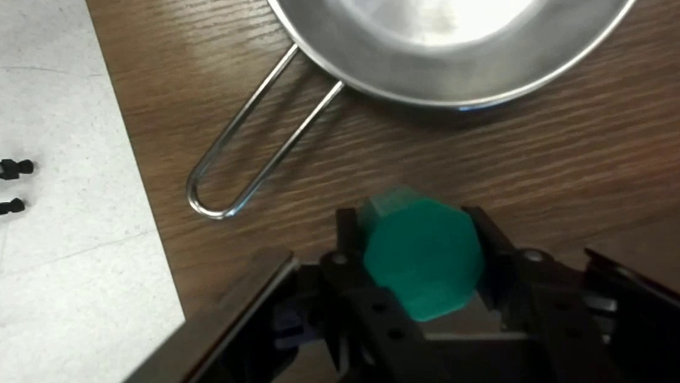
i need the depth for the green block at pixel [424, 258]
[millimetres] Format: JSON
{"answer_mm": 136}
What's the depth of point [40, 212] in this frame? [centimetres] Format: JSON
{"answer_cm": 89.0}
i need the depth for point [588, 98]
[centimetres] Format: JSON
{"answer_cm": 17.4}
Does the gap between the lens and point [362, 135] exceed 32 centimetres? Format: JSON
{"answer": false}
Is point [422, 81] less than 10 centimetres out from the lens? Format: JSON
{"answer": false}
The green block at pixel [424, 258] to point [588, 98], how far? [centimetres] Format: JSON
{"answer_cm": 9.8}
